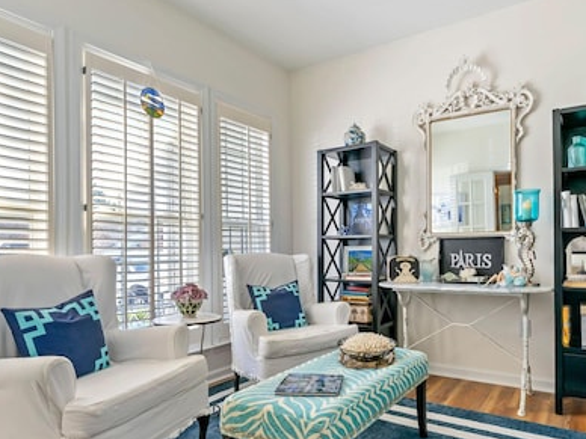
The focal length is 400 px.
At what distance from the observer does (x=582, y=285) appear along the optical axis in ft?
7.30

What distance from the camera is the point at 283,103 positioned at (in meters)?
4.15

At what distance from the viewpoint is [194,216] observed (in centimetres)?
322

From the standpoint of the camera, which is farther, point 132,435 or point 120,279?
point 120,279

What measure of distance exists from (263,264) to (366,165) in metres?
1.23

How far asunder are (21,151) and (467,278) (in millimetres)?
2905

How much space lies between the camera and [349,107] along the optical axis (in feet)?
12.4

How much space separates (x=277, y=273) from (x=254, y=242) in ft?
2.06

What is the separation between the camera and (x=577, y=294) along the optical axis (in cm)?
237

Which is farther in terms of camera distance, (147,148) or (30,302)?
(147,148)

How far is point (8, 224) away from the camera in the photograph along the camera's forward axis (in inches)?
91.2

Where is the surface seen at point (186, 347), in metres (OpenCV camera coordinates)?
(-0.54, 0.67, 2.11)

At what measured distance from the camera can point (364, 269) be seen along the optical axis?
11.2ft

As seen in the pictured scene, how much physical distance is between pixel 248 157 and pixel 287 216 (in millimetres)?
708

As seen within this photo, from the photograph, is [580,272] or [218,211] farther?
[218,211]

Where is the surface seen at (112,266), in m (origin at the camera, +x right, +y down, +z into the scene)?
(-0.99, 0.28, 2.38)

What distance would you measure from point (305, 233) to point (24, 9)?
2501 millimetres

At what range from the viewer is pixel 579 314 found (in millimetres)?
2320

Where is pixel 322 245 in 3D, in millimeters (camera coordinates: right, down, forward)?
(274, 235, 3500)

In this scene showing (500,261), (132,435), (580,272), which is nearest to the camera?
(132,435)

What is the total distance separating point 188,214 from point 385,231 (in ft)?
5.14

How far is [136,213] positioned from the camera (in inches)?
113

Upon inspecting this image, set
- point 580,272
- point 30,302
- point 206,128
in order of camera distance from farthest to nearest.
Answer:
1. point 206,128
2. point 580,272
3. point 30,302
